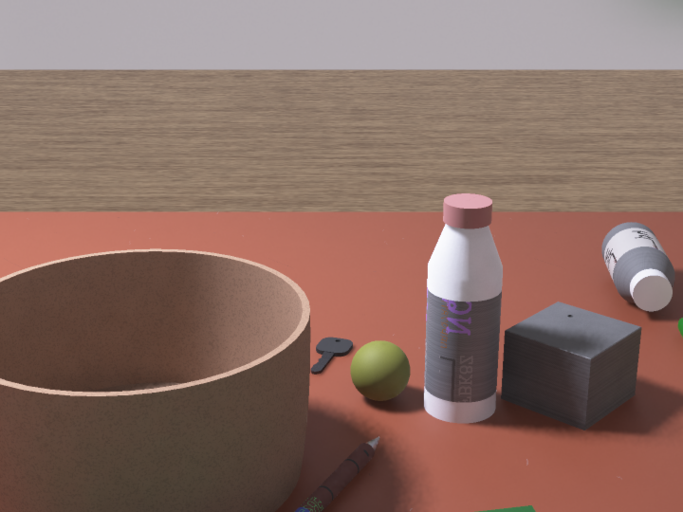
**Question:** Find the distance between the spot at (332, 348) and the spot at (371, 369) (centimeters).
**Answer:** 9.3

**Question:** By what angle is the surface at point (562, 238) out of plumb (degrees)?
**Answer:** 90

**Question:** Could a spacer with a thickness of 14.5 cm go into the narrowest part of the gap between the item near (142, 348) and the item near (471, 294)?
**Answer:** no

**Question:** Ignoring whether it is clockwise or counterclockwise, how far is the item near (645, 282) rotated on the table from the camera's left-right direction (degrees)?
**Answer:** 87

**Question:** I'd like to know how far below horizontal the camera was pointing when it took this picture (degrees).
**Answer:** 21

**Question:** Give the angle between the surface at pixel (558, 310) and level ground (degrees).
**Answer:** 0

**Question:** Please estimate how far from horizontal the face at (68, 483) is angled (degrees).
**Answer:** 87

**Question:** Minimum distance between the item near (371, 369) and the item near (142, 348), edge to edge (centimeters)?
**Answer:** 5.1

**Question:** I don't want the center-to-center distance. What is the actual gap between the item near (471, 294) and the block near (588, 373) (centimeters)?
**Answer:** 0.7

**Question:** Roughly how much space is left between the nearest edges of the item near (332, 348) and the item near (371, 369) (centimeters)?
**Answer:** 3.6

